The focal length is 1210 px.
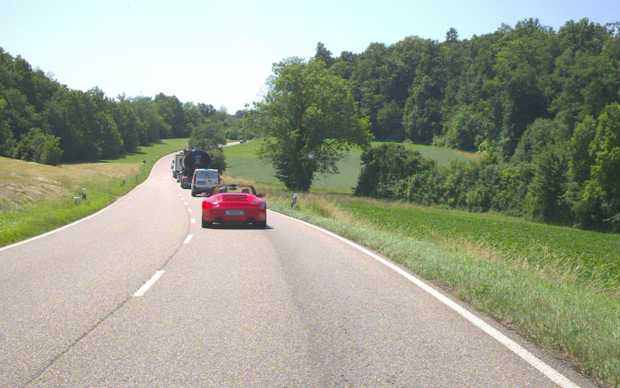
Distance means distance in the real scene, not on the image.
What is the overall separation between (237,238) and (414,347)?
18315 millimetres

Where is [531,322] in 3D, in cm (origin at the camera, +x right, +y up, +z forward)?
(225, -129, 1232)

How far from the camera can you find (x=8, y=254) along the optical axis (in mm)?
23529

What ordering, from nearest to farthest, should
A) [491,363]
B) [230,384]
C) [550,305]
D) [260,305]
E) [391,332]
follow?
[230,384], [491,363], [391,332], [550,305], [260,305]

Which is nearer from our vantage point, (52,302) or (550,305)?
(550,305)

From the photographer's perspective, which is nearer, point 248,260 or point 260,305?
point 260,305

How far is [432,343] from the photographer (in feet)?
36.4

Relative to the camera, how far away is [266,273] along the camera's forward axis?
18654 millimetres

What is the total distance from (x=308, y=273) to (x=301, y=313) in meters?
5.46

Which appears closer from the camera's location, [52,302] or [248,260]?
[52,302]

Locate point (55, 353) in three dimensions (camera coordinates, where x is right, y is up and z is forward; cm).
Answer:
(-216, -135, 1033)

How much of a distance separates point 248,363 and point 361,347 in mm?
1366

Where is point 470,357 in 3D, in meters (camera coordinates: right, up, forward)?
(1.36, -1.37, 10.25)

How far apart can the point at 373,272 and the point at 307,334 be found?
7.41 meters

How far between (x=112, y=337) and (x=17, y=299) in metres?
3.94

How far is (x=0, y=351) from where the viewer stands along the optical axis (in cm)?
1040

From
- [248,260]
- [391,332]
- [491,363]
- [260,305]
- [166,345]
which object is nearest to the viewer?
[491,363]

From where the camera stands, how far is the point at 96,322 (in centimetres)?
1249

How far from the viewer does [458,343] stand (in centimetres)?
1119

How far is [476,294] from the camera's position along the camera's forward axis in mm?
15117

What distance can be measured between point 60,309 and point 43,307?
11.4 inches

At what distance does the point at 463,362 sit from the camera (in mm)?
9985

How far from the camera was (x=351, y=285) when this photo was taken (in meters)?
16.8
